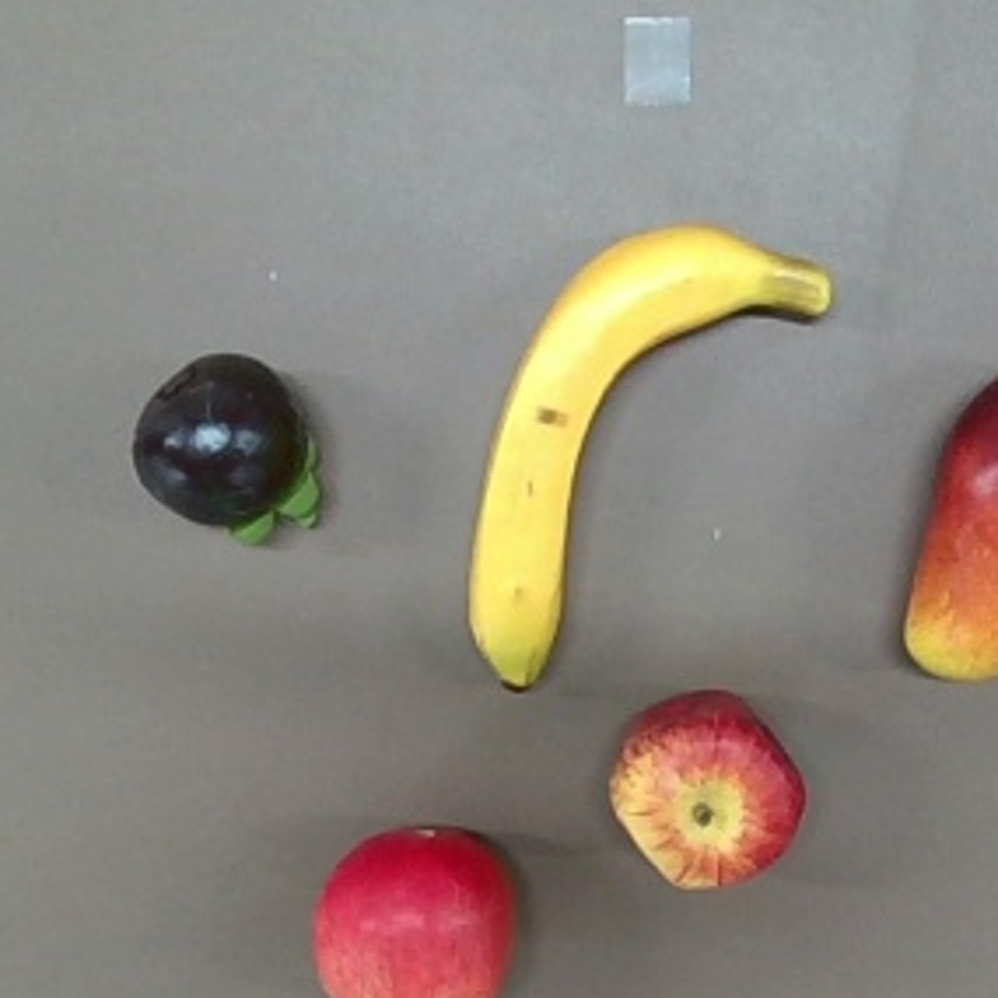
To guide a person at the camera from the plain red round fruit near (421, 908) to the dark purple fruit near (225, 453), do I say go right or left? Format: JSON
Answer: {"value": "left"}
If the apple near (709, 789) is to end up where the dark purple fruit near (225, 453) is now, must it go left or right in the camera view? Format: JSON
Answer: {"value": "left"}
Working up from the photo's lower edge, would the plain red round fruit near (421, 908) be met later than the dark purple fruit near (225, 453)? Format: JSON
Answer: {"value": "no"}
